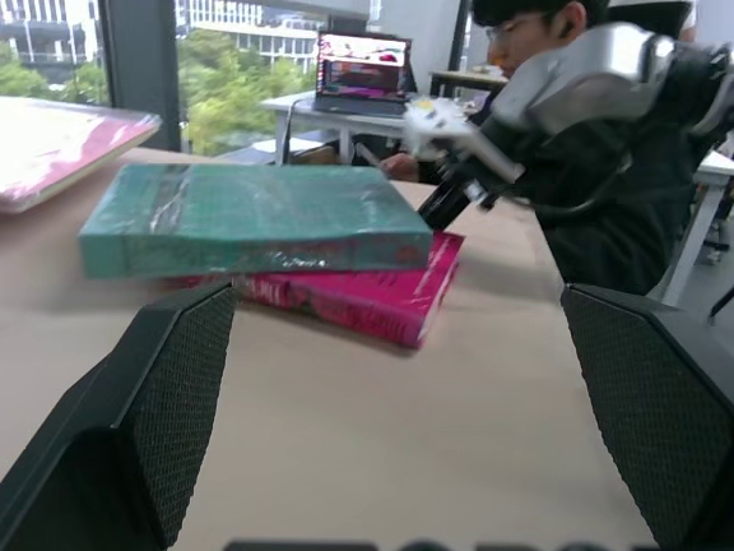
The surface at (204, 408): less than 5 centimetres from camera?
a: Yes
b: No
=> b: No
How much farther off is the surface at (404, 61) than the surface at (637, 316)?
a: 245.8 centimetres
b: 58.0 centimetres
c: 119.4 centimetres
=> c: 119.4 centimetres
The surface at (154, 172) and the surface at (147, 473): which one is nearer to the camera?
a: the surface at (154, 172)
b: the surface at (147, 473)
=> b: the surface at (147, 473)
